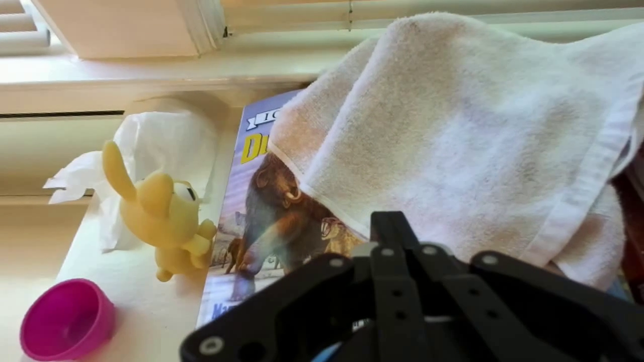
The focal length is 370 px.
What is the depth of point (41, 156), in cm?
58.1
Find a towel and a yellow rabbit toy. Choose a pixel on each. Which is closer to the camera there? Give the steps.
Towel: pixel (466, 127), depth ≈ 25.6 cm
Yellow rabbit toy: pixel (159, 201), depth ≈ 23.2 cm
Comparison: 23.2 < 25.6
Answer: yellow rabbit toy
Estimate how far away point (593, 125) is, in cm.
23.6
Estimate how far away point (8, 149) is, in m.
0.57
